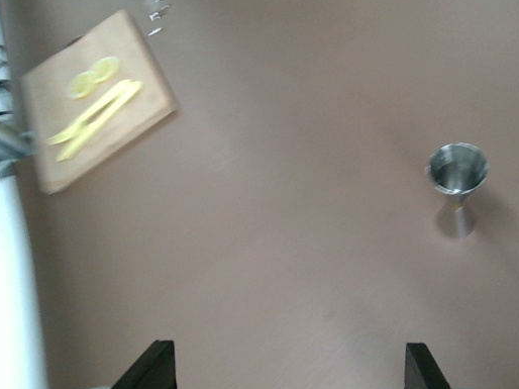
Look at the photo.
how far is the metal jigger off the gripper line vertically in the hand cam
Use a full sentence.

In the tool frame, the up-or-down offset from the tool line to the metal jigger is 7.6cm up.

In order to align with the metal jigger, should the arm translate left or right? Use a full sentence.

Horizontally, the metal jigger is offset from the gripper to the right.

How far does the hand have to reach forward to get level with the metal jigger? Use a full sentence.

Projected onto the approach axis, the distance from the fingertips to the metal jigger comes to 18.8cm.

